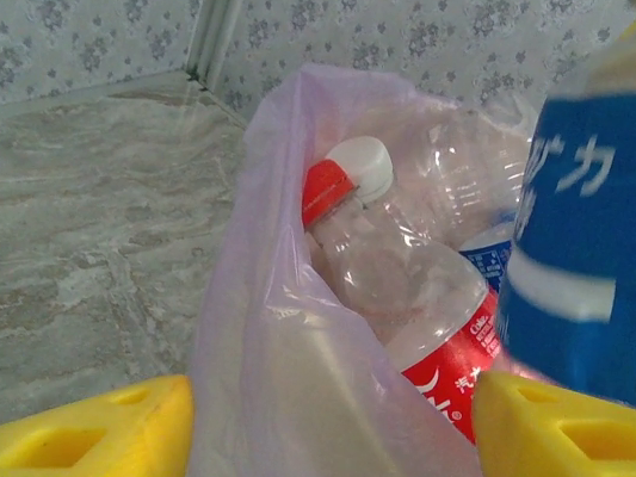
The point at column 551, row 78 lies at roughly 538 mm from the camera.
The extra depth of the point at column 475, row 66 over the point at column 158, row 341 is 156 mm.
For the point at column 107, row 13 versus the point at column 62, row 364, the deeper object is the point at column 107, row 13.
